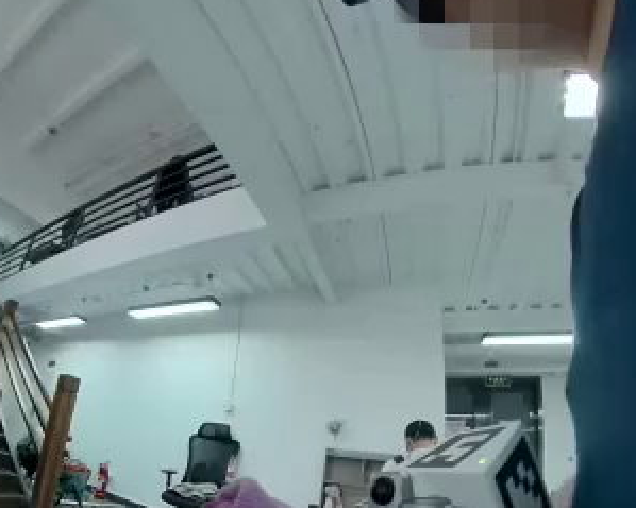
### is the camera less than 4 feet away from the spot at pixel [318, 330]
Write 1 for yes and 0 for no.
0

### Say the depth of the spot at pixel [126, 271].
8.6 feet

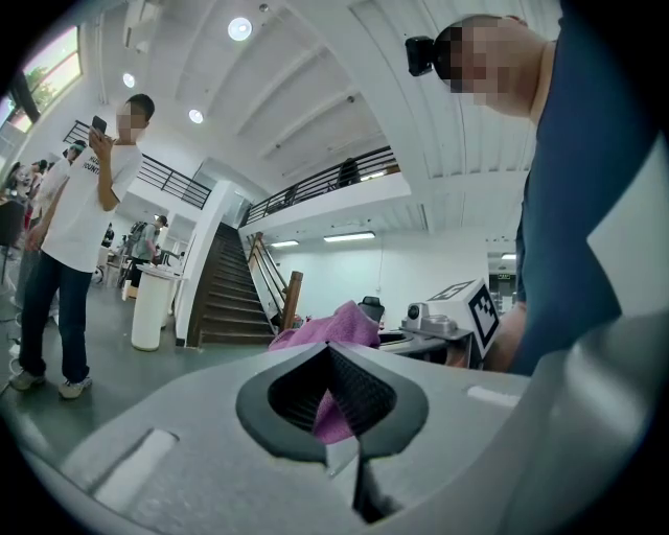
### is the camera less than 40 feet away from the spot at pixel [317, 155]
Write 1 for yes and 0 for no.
1

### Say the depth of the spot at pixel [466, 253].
7.4 feet

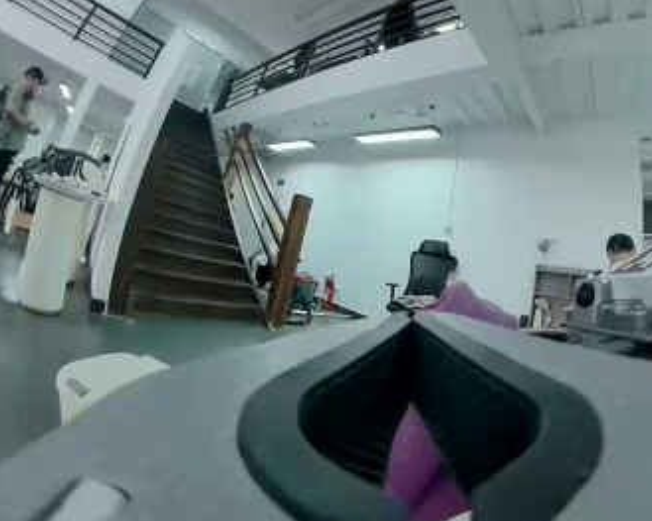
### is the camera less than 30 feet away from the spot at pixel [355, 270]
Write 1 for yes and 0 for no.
1

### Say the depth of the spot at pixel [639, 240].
5.5 feet

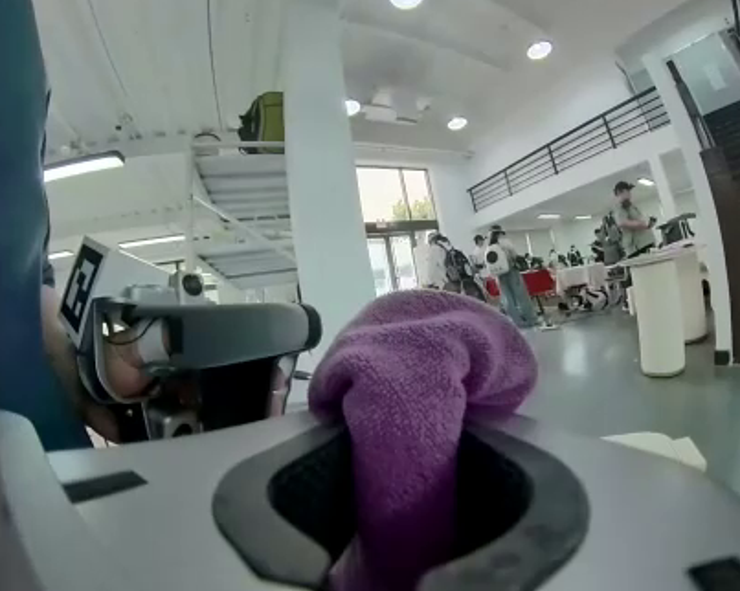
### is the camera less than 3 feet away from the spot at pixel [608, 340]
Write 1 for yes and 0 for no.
0

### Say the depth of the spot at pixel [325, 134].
3.4 feet

